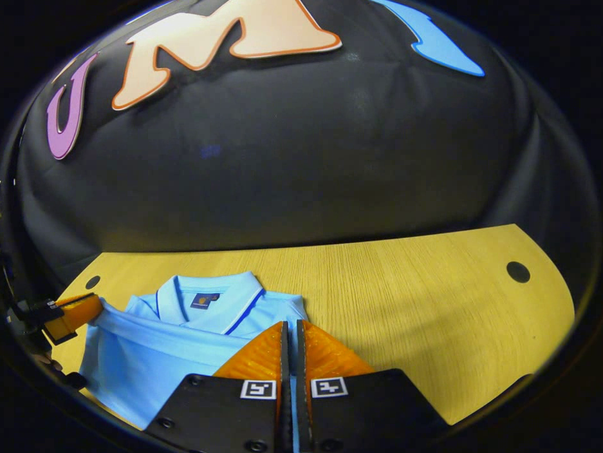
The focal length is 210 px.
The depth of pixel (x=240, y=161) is 26.6 centimetres.
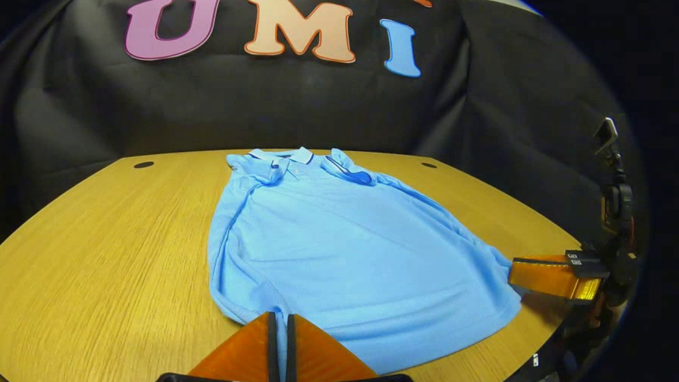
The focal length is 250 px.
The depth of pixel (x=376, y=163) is 64.1 centimetres.
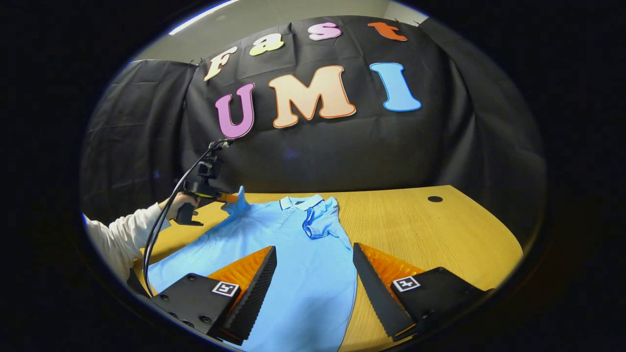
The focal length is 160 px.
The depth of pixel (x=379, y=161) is 59.2 centimetres.
